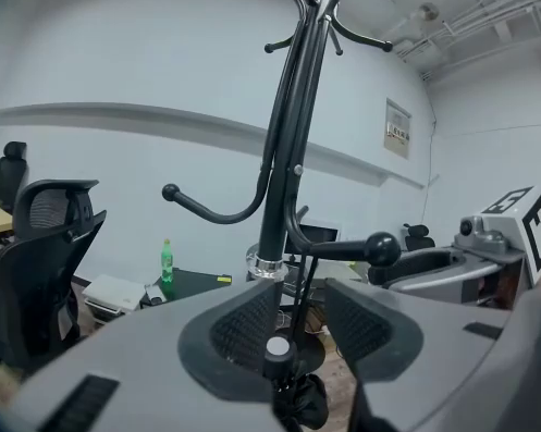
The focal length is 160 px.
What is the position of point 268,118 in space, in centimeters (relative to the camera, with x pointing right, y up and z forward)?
(-2.9, 63.5, 96.4)

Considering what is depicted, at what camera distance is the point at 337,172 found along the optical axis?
1.269m

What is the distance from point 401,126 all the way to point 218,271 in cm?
216.9

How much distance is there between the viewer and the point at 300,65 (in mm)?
155

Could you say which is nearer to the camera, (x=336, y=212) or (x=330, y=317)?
(x=330, y=317)

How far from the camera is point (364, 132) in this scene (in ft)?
3.660

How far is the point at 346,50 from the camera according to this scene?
948 mm

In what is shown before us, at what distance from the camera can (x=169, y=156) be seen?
1.010m

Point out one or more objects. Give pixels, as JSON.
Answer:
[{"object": "umbrella", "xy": [292, 394]}]

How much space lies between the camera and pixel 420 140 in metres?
1.288

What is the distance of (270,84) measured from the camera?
92.1cm

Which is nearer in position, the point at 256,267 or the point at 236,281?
the point at 256,267

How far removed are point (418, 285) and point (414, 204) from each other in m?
2.000

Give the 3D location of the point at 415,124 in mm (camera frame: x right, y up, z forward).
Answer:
(1599, 1014, 1240)

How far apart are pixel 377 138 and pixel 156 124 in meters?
1.752

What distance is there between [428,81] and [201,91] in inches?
109.03

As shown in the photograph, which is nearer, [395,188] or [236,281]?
[236,281]

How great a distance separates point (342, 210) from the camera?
1338 millimetres
